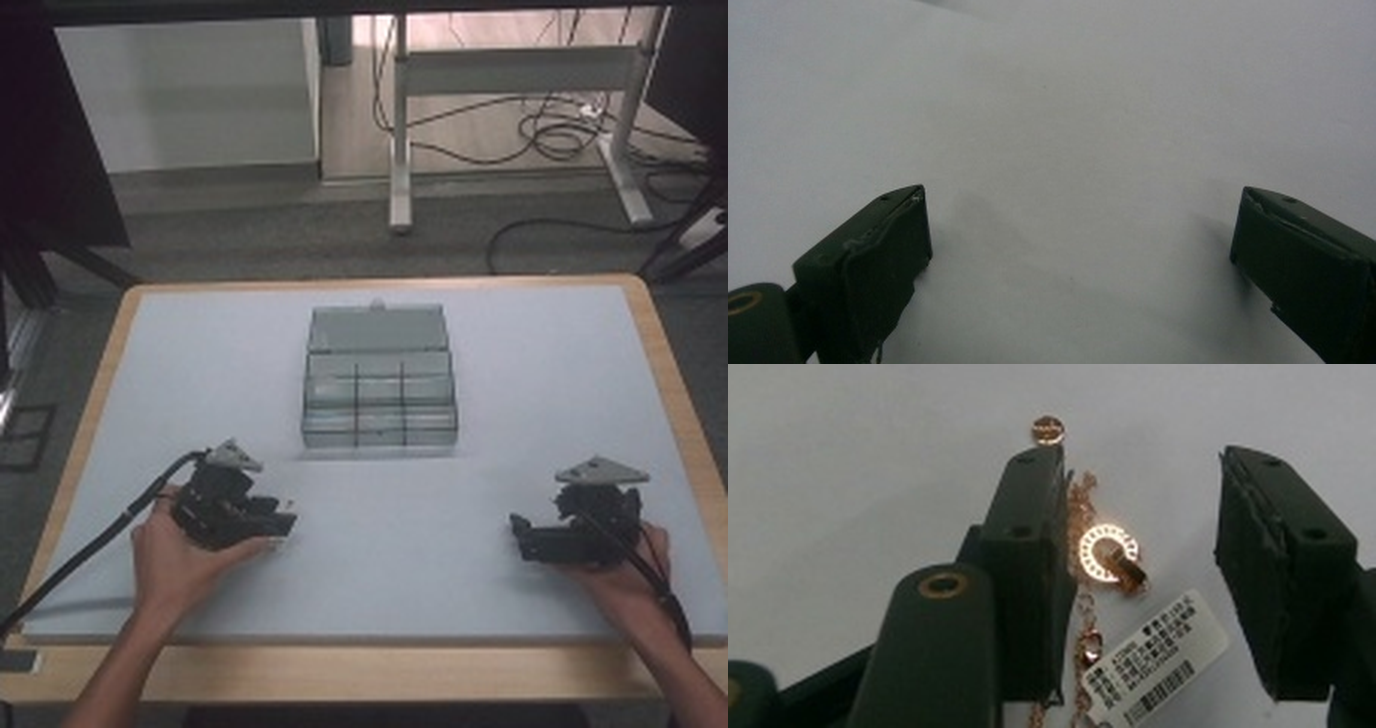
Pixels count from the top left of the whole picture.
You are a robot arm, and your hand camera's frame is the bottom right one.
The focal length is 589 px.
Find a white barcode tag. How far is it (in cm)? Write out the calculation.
Position in the image: (1154, 661)
Opposite edges: (1090, 719), (1212, 615)
Apparent size = sqrt((1212 - 1090)**2 + (719 - 615)**2) = 160 px
Actual size ~ 3.3 cm
Depth = focal length * actual size / apparent size = 589 * 3.3 / 160 = 12.1 cm
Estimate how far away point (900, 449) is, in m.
0.122
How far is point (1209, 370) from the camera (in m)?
0.144
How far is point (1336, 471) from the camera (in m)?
0.142
